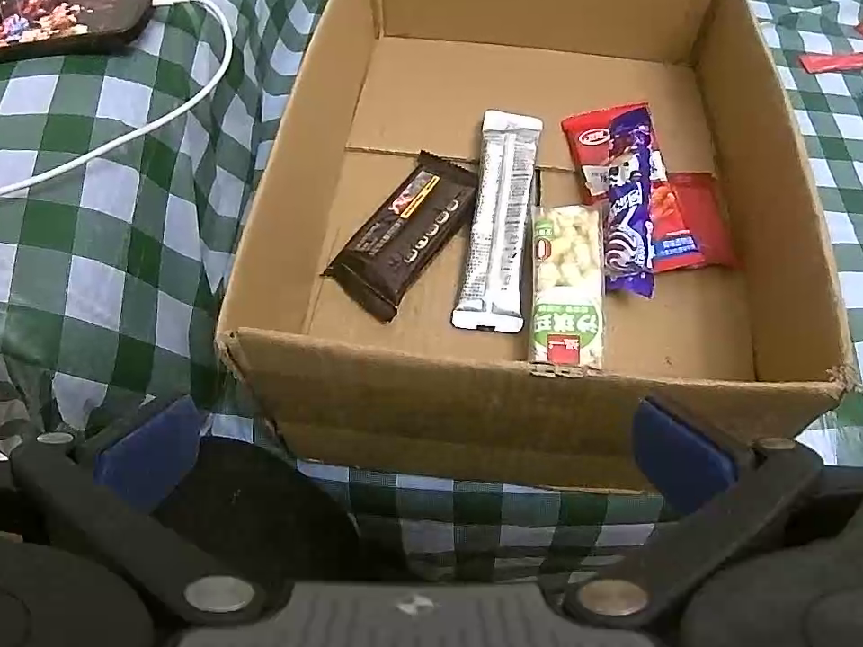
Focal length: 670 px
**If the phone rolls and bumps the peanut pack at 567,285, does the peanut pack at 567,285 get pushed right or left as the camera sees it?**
Right.

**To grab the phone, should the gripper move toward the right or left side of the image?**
Left.

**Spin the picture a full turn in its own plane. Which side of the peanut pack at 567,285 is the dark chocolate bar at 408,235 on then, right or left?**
Left.

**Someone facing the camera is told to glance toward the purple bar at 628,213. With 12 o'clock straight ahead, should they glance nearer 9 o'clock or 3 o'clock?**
9 o'clock.

